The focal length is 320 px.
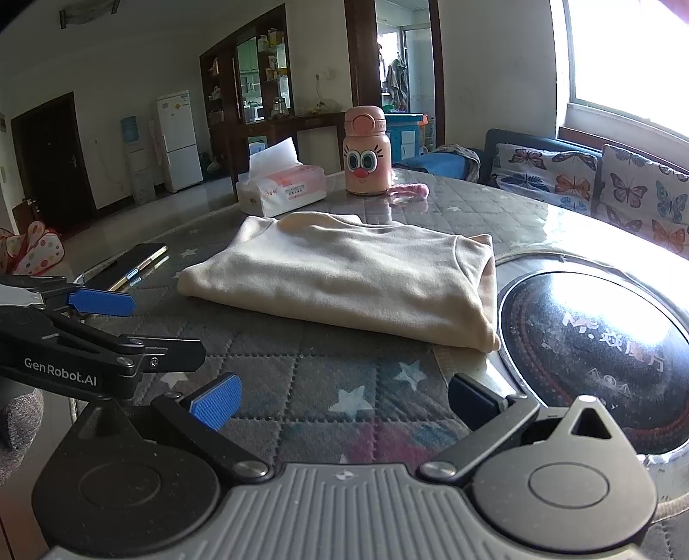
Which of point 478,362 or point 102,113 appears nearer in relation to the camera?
point 478,362

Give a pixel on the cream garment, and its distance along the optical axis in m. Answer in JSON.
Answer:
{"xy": [344, 280], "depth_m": 0.253}

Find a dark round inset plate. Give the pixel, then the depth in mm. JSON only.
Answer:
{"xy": [598, 349], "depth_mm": 195}

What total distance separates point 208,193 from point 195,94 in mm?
1791

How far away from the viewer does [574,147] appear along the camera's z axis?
4.251ft

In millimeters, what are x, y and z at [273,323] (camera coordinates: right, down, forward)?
(-57, 20, 254)

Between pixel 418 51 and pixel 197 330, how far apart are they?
4556 mm

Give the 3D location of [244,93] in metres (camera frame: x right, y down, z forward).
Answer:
(-1.395, -2.871, 3.671)

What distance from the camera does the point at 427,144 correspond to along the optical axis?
3607 mm

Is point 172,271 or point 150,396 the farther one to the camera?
point 172,271

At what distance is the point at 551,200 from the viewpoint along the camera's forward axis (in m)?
1.284

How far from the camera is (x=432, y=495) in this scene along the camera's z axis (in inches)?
1.90

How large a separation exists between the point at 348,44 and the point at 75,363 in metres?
2.929

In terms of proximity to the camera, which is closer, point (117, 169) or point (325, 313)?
point (325, 313)

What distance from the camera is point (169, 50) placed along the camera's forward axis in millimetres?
3149

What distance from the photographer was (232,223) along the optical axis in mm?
466

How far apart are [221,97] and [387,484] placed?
4911mm

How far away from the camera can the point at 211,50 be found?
332.8 centimetres

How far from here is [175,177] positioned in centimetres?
377.1
